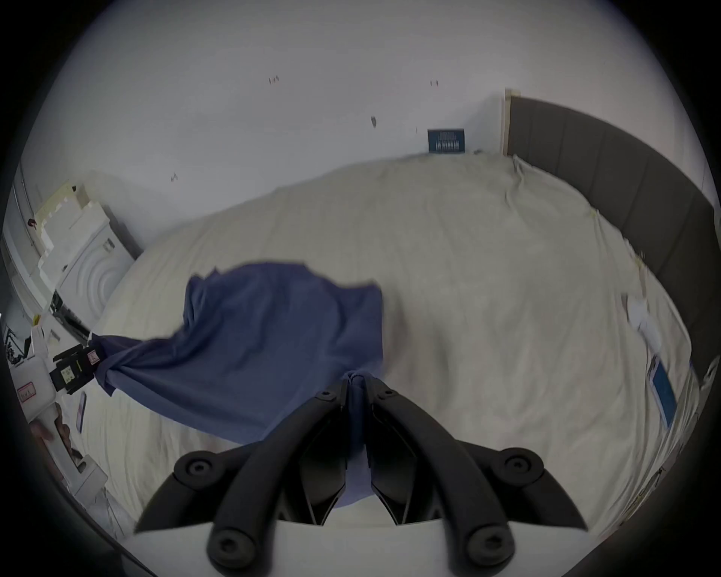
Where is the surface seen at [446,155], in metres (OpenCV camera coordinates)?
(0.333, -0.521, 0.684)

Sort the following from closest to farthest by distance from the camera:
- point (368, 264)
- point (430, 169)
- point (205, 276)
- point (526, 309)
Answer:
point (526, 309) < point (368, 264) < point (205, 276) < point (430, 169)

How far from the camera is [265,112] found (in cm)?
59.0

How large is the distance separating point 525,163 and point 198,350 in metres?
1.014

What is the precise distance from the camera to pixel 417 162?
0.668m

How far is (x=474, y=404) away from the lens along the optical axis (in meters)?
0.191

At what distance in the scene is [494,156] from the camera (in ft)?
2.071

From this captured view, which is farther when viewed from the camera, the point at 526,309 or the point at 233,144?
the point at 233,144

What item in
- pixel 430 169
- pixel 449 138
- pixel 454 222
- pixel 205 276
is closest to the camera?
pixel 454 222

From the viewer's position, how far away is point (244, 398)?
0.746ft

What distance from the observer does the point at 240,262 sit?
44.8cm

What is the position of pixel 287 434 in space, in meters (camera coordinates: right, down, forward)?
(-0.025, 0.049, 0.058)

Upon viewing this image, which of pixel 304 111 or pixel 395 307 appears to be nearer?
pixel 395 307

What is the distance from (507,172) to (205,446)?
0.966 meters

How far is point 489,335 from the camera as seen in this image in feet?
0.780

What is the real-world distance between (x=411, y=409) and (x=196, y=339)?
37.8 cm

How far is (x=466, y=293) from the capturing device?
285mm

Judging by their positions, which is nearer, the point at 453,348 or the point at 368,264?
the point at 453,348

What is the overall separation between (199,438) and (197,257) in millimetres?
532

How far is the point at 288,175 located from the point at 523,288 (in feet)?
3.013

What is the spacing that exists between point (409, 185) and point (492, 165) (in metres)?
0.348

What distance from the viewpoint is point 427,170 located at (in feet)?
1.976

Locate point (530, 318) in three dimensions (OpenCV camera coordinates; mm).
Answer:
(237, 41, 235)
